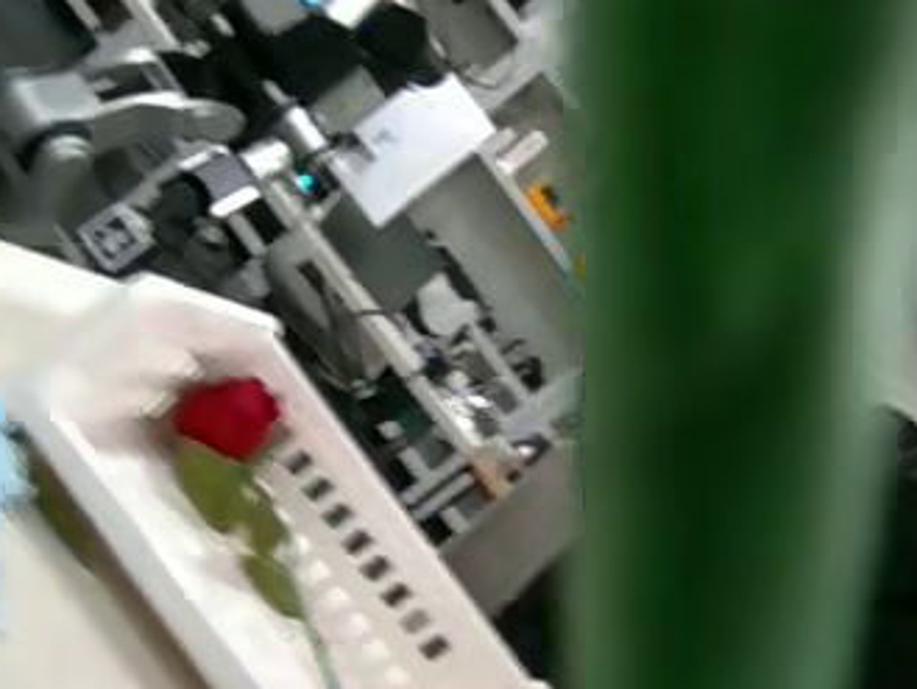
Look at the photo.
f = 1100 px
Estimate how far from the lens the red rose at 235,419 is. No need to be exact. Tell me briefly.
Around 0.75 m.
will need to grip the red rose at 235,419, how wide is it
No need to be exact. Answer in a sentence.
I'd estimate 0.07 m.
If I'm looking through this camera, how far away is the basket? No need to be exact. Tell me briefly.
Roughly 0.83 m.
